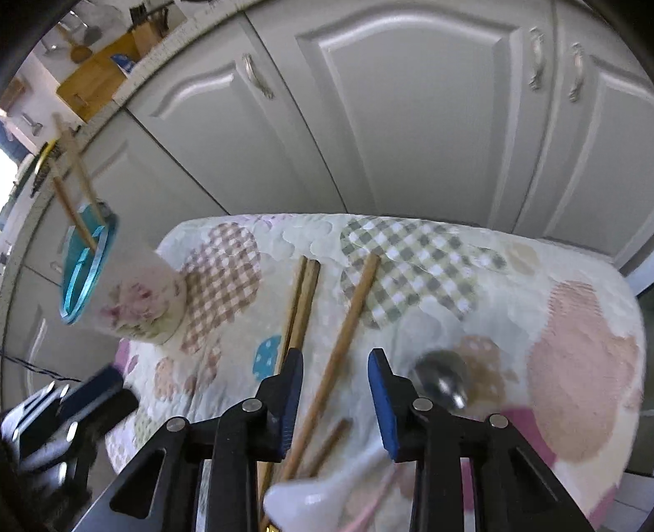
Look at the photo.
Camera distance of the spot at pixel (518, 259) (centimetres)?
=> around 14.9 centimetres
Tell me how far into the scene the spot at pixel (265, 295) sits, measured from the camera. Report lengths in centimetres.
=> around 21.1 centimetres
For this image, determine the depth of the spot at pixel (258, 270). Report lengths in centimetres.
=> around 22.6 centimetres
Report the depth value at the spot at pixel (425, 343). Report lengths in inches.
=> around 5.9 inches
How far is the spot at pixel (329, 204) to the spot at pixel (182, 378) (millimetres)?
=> around 575 millimetres
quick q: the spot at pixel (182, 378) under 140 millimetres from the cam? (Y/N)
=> N
